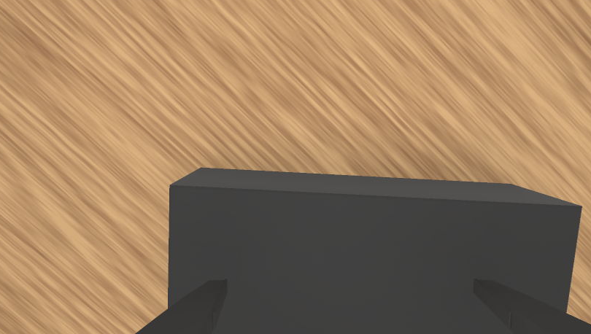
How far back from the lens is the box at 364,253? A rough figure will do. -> 15 cm.
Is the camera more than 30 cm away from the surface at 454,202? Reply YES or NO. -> NO.
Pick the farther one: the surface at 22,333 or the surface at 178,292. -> The surface at 22,333.
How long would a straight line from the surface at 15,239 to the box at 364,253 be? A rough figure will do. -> 18 cm.
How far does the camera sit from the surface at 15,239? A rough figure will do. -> 21 cm.
